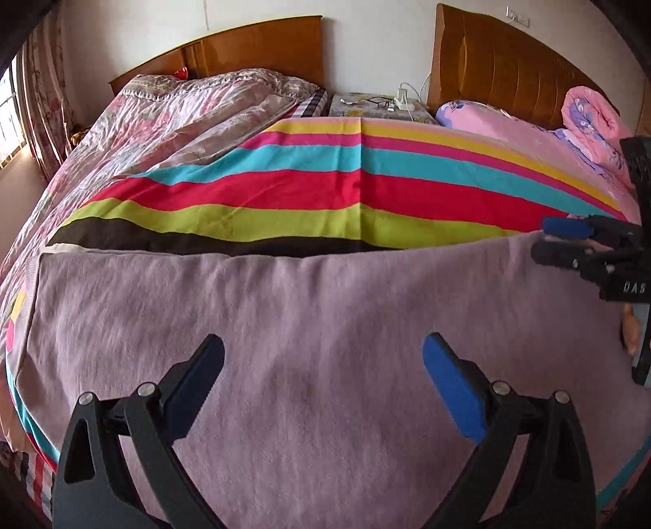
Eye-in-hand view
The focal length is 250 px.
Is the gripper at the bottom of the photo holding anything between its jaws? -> No, its jaws are open and empty
Estimate the extra distance from the camera to the floral quilt at (x=183, y=106) compared with the striped bed cover at (x=326, y=183). In cm, please. Return JSON. -> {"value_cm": 62.4}
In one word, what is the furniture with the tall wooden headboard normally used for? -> Sleeping
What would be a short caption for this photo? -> Gripper jaws over colorful bedding
